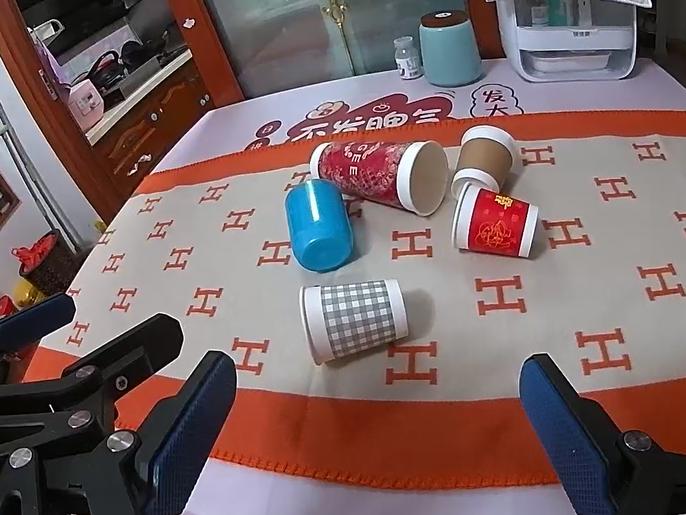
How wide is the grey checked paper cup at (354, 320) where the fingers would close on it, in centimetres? 8.7 centimetres
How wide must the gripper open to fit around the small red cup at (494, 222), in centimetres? 8.2 centimetres
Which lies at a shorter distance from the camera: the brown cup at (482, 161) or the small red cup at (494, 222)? The small red cup
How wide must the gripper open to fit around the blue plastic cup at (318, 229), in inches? 2.7 inches
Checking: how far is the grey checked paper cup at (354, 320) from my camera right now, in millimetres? 329 millimetres
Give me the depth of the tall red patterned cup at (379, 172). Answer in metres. 0.447 metres
